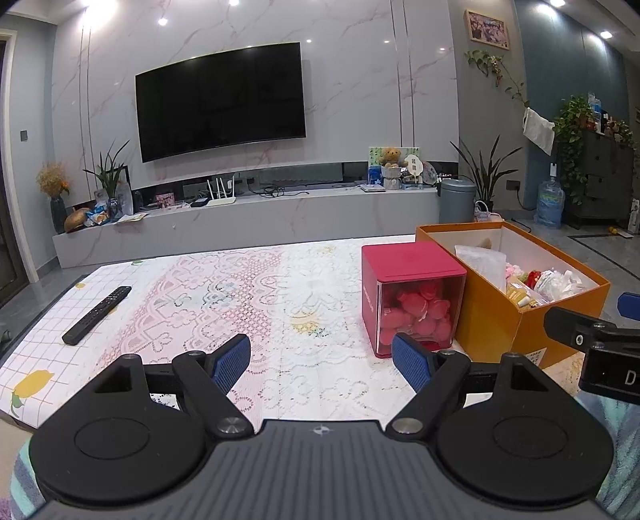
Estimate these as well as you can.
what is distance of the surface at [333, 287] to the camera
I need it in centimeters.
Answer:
approx. 53.0 cm
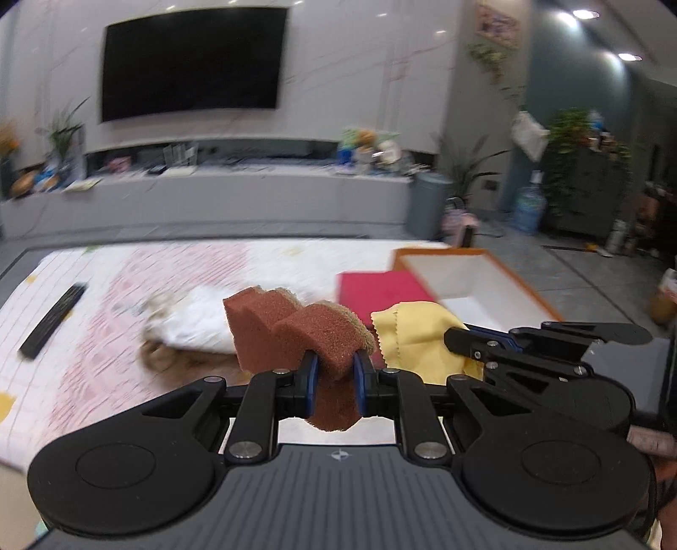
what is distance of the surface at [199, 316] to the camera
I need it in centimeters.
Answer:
approx. 33.2 cm
